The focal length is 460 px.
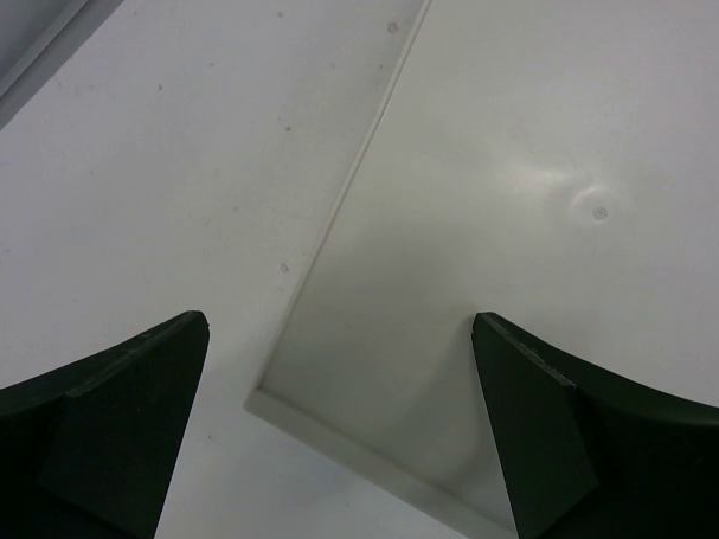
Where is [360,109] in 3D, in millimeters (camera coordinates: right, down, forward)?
(1, -108, 313)

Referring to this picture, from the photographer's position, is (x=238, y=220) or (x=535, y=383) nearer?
(x=535, y=383)

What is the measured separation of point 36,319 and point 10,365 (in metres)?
0.050

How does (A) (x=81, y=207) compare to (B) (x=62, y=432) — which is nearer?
(B) (x=62, y=432)

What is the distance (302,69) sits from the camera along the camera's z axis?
0.320 meters

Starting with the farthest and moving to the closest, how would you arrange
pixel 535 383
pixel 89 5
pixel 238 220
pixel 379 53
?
pixel 89 5
pixel 238 220
pixel 379 53
pixel 535 383

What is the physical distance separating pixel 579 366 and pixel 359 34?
0.283 meters

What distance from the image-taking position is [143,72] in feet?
1.138

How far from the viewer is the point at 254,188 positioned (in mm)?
332

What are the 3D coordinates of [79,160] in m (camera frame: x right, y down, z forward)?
(-0.222, -0.086, 0.362)

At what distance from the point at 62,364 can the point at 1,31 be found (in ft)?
0.913

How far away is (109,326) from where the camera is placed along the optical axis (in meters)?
0.363

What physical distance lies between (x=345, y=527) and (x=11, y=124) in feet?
1.353

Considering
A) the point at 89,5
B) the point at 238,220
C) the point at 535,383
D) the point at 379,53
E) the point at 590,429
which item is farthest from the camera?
the point at 89,5

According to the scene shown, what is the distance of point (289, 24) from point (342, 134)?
8.7 centimetres

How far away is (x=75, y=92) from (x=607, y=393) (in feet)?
1.376

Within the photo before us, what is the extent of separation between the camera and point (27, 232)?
0.376 meters

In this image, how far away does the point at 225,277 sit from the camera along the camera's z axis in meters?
0.339

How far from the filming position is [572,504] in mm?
83

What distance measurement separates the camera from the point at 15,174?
0.376 m

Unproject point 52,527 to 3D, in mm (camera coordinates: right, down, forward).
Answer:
(-53, 44, 78)

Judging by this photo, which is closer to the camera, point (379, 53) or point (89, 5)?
point (379, 53)

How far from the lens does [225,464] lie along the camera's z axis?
34.6 centimetres
